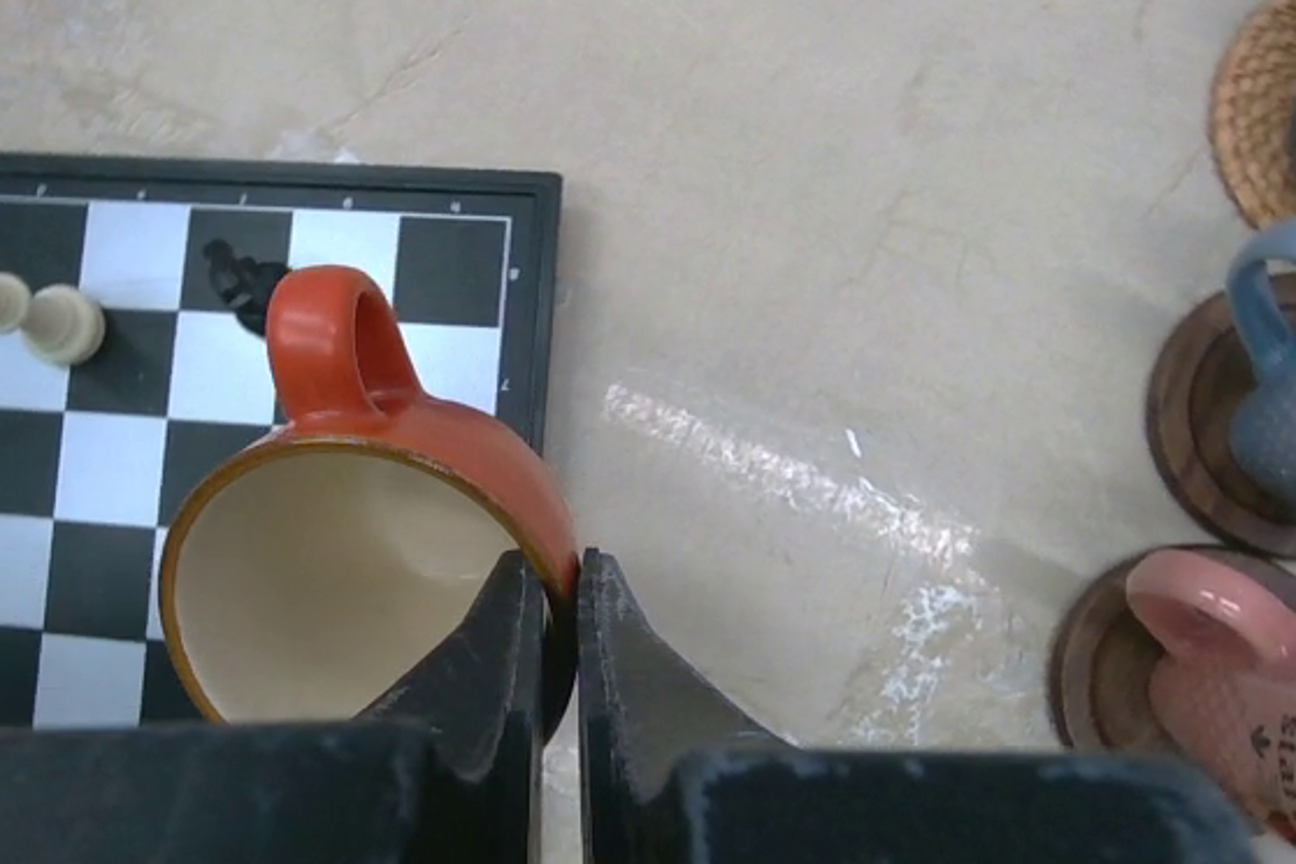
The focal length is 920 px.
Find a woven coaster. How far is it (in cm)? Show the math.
Location: (1253, 112)
Edge pixels: (1253, 15), (1253, 224)
Size in pixels = 224 - 15 = 209 px
True size ≈ 6.9 cm
Depth = focal length · true size / size in pixels = 920 · 6.9 / 209 = 30.4 cm
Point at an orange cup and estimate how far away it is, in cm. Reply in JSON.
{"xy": [344, 542], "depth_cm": 15.6}
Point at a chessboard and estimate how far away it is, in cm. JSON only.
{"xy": [38, 477], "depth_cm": 29.7}
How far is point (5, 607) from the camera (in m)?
0.295
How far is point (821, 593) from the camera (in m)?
0.295
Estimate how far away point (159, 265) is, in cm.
29.9
